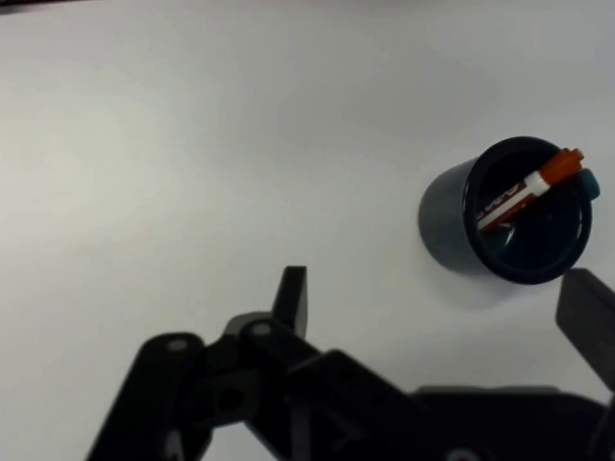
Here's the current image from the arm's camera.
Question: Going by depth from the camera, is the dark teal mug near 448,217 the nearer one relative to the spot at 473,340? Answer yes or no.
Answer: Yes.

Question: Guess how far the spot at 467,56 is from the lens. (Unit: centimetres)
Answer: ~42.3 cm.

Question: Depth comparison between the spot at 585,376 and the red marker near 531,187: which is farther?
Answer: The spot at 585,376.

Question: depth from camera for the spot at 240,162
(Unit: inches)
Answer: ~15.1 in.

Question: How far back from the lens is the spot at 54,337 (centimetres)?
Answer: ~35.5 cm.

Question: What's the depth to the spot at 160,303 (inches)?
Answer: ~14.5 in.

